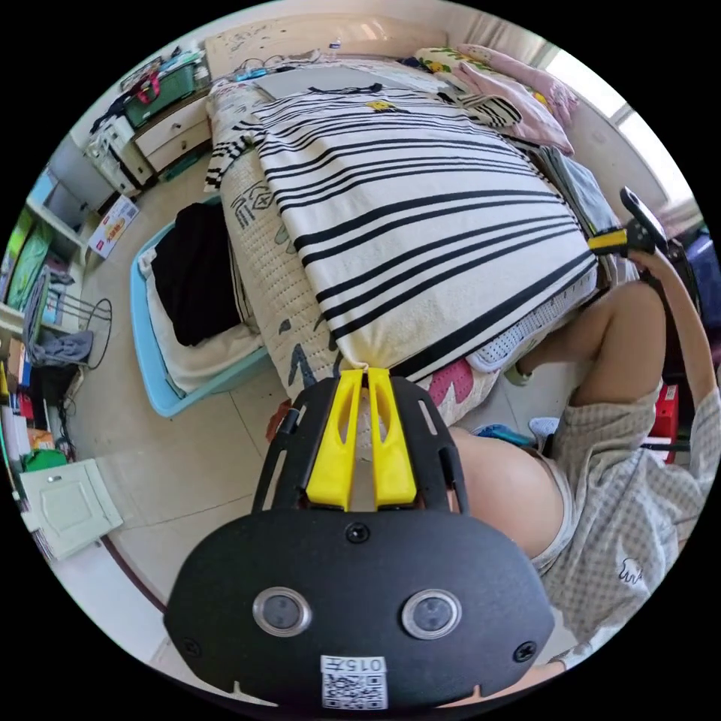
What depth would a depth sensor at the camera report for point x=266, y=236?
7.9 in.
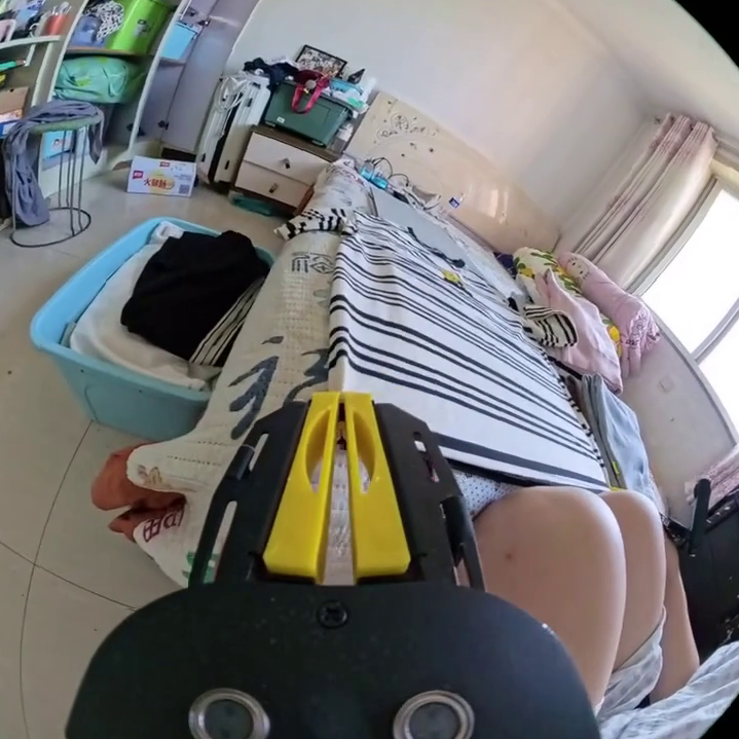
What depth would a depth sensor at the camera report for point x=519, y=450?
11.0 in.
